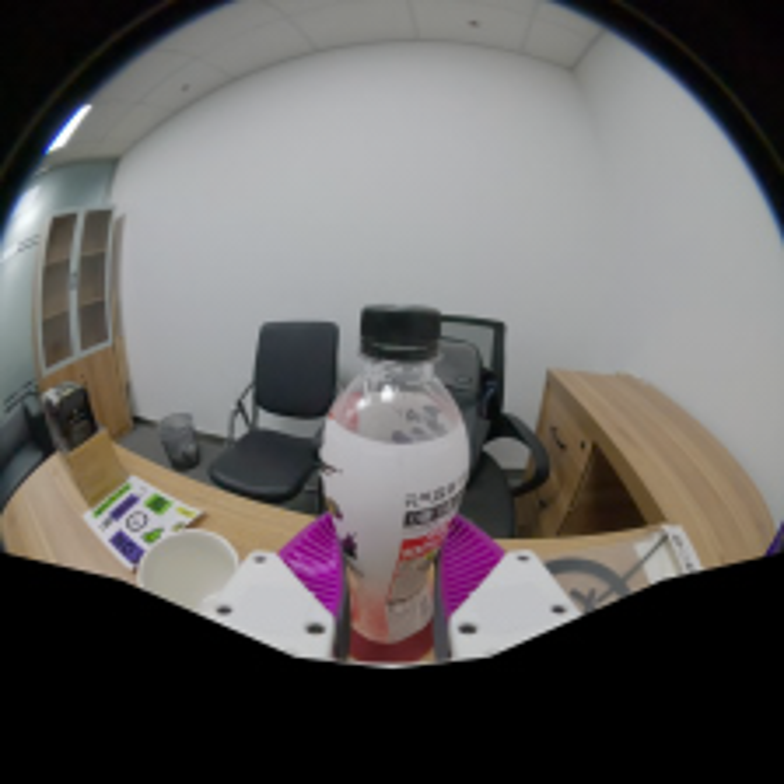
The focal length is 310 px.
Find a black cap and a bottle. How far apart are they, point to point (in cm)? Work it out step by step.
Black cap: pixel (397, 341), depth ≈ 8.9 cm
Bottle: pixel (397, 442), depth ≈ 8.7 cm
Gap in the image plane ≈ 2.9 cm
Depth gap = 8.9 - 8.7 = 0.2 cm
Total distance = sqrt(gap in the image plane^2 + depth gap^2) = sqrt(2.9^2 + 0.2^2) = 2.9 cm
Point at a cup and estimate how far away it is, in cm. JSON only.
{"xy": [187, 568], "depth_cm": 17.7}
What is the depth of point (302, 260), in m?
1.310
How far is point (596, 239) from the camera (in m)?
1.048
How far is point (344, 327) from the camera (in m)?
1.387
